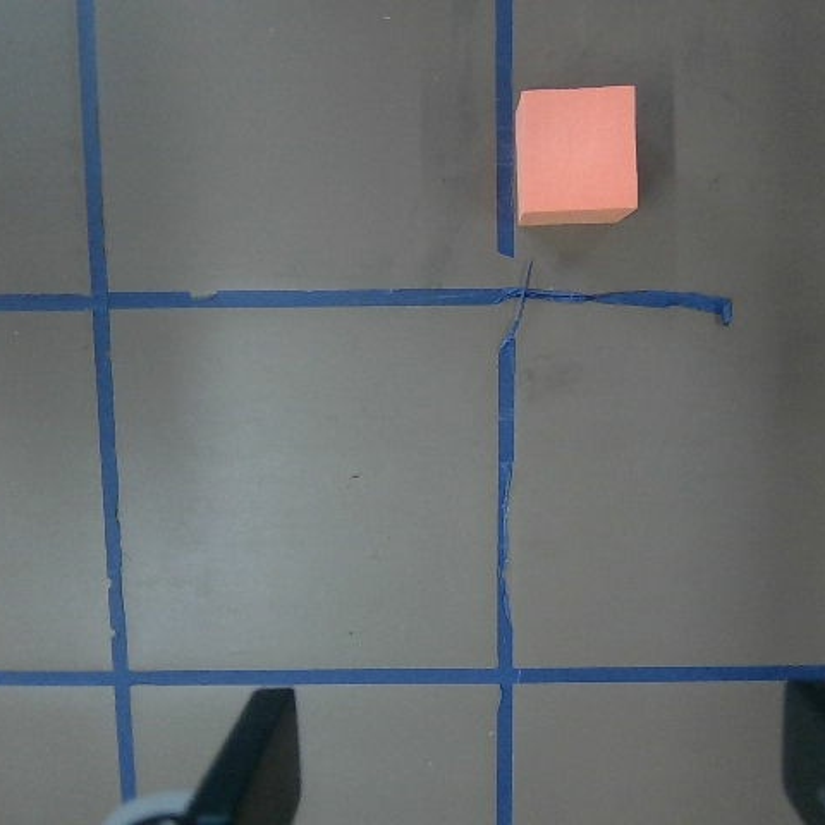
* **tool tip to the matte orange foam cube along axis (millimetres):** 267
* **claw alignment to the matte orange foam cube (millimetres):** 35 to the right and 175 up
